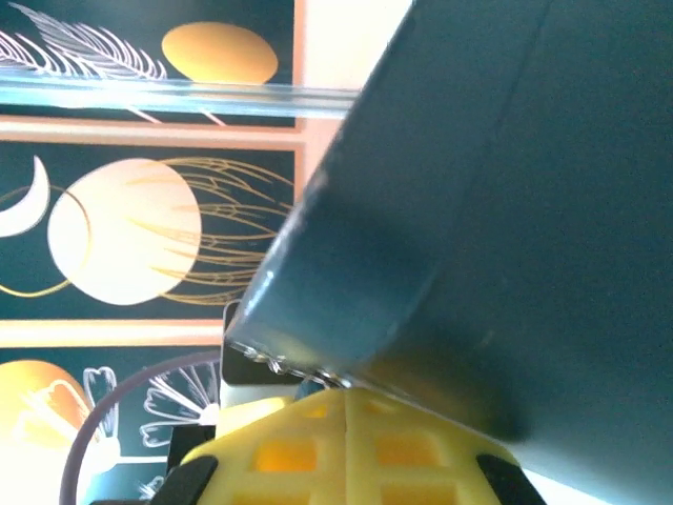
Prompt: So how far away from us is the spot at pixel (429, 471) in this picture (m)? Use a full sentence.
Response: From the viewpoint of this photo, the spot at pixel (429, 471) is 0.059 m away.

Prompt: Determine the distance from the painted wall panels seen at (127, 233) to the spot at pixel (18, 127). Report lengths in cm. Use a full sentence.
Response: The direct distance between the painted wall panels seen at (127, 233) and the spot at pixel (18, 127) works out to 26.4 cm.

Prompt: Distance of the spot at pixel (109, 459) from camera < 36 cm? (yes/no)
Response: no

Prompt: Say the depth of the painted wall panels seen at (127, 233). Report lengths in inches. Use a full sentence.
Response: The painted wall panels seen at (127, 233) appears at a camera distance of 27.9 in.

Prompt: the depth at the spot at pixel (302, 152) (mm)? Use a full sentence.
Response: The distance between the lens and the spot at pixel (302, 152) is 763 mm.

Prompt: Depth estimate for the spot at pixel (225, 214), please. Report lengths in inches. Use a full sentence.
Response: Seen from the camera, the spot at pixel (225, 214) lies at a depth of 28.8 in.

